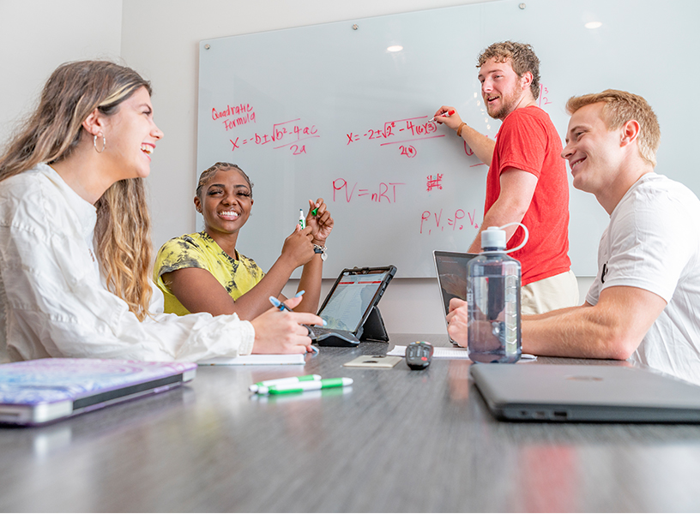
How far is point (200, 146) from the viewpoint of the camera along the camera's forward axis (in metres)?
2.50

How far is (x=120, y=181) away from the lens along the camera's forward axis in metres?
1.30

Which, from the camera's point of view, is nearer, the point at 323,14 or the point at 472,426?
the point at 472,426

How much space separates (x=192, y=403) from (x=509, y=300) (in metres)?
0.52

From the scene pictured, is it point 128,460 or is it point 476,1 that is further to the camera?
point 476,1

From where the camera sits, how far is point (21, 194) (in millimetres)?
847

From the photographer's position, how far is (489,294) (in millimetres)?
858

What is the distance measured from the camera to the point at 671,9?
1.92 meters

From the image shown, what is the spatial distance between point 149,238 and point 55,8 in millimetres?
1636

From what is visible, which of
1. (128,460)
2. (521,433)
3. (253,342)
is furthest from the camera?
(253,342)

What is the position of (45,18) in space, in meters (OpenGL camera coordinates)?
(-1.33, 1.05, -2.22)

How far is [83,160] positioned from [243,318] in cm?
56

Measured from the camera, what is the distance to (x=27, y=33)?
6.99 ft

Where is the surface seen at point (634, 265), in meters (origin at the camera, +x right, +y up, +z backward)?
(0.52, -0.02, -0.94)

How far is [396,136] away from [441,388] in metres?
1.69

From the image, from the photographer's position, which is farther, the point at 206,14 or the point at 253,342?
the point at 206,14

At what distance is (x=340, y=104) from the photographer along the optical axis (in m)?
2.28

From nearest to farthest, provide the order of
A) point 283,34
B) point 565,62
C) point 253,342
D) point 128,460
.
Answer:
point 128,460 → point 253,342 → point 565,62 → point 283,34

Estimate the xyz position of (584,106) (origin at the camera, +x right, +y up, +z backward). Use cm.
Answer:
(60, 38, -129)

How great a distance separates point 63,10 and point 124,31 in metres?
0.42

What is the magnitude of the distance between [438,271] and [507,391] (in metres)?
0.90

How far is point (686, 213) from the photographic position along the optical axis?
3.27ft

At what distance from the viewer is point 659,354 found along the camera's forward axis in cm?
106
